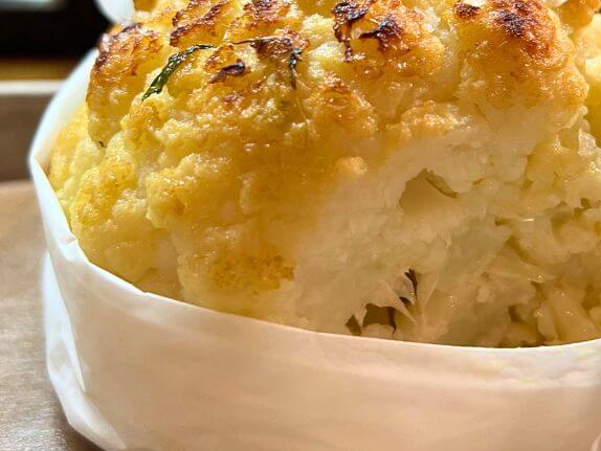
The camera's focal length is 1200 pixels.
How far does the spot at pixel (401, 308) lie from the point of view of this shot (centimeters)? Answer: About 27.5cm from the camera.
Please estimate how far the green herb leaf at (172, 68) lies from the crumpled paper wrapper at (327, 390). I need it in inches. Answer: The distance is about 3.2in.
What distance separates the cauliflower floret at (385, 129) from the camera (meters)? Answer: The cauliflower floret at (385, 129) sits about 0.260m away.
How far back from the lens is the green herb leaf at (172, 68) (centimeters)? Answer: The depth is 27.4cm.
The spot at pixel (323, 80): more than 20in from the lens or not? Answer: no
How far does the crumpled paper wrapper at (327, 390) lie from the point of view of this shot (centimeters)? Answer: Roughly 25.4cm.
